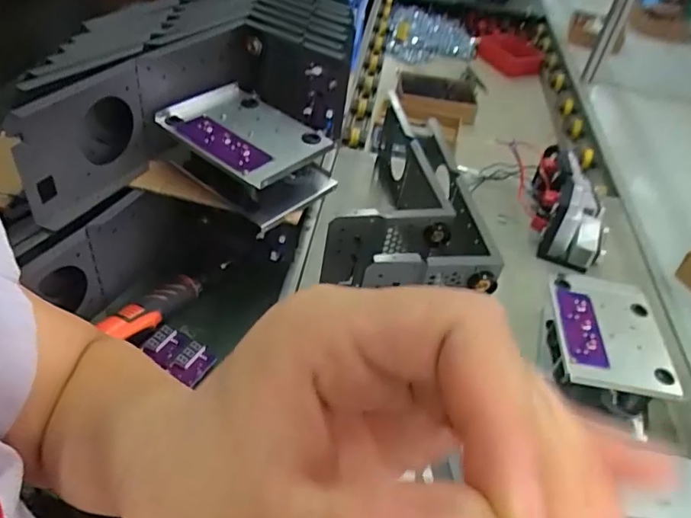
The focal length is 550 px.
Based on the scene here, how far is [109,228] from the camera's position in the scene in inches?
28.87

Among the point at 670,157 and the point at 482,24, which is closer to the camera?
the point at 670,157

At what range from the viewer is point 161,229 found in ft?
2.789

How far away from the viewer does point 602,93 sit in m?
1.501

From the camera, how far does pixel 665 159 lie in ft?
4.188

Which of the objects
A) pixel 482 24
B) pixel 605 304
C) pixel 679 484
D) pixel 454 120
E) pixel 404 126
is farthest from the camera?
pixel 482 24

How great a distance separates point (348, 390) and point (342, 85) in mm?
735

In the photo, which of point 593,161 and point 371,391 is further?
point 593,161

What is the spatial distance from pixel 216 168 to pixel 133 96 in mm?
146

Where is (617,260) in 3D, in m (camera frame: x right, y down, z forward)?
(0.534, 0.002, 1.086)

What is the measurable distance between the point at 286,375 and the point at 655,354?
76.1 cm

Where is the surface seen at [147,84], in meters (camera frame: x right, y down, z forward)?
(-0.269, -0.237, 0.752)

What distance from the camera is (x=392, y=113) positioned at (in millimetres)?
1028

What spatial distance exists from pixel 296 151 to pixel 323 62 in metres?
0.155

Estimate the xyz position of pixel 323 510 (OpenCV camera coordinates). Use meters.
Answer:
(-0.004, 0.047, 0.103)

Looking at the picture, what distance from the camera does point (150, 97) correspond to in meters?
0.763

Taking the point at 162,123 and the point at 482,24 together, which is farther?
the point at 482,24

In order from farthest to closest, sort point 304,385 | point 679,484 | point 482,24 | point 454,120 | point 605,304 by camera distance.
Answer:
point 482,24, point 454,120, point 605,304, point 679,484, point 304,385

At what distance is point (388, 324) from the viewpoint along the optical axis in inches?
4.55

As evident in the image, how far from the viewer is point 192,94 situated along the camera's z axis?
2.650ft

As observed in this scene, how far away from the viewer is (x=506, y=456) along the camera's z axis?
3.90 inches

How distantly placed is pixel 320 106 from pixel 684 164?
87.8 cm

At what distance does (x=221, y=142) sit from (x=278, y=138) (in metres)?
0.081
